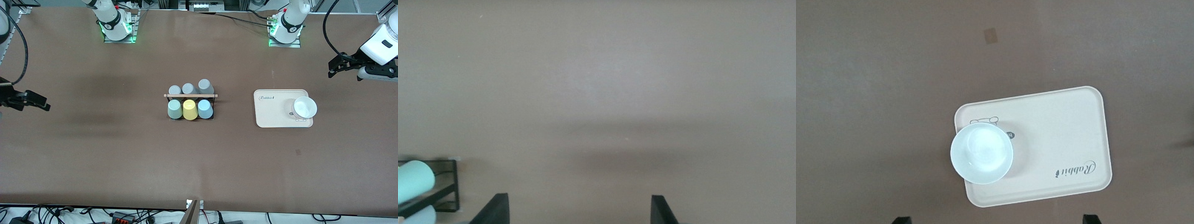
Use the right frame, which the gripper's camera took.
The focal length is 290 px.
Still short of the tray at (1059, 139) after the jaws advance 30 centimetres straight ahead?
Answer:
Yes.
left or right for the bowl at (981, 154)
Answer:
Left, I think.
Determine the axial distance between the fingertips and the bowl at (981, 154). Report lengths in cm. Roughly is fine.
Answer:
42 centimetres from the fingertips.
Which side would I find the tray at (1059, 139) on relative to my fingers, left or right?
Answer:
Easy: right.
